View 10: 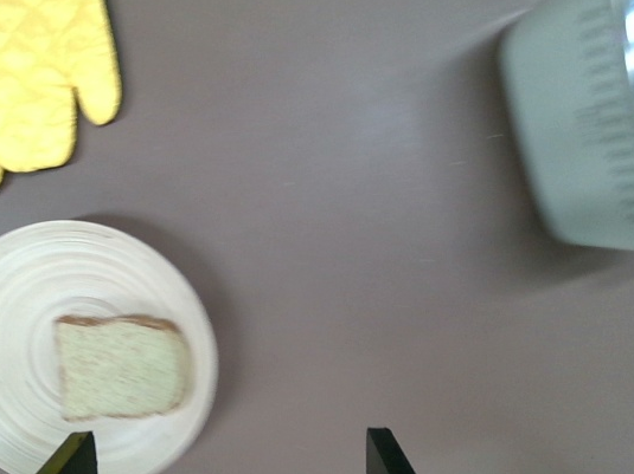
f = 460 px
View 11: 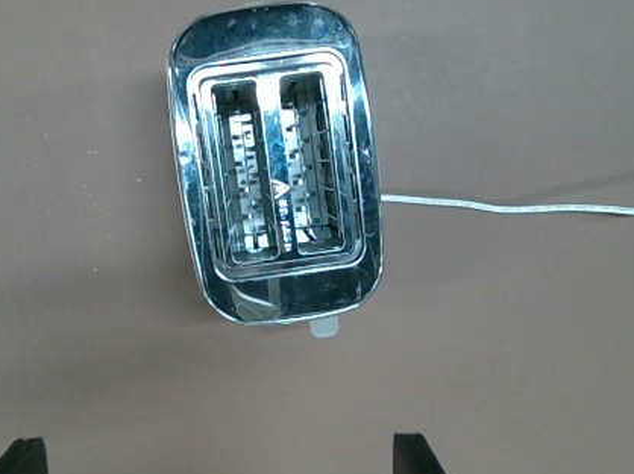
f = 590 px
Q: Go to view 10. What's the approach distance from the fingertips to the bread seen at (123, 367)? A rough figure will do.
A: Approximately 13 in
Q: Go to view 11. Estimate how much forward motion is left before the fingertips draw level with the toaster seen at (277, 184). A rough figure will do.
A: Approximately 12 in
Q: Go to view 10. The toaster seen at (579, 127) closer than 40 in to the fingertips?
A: Yes
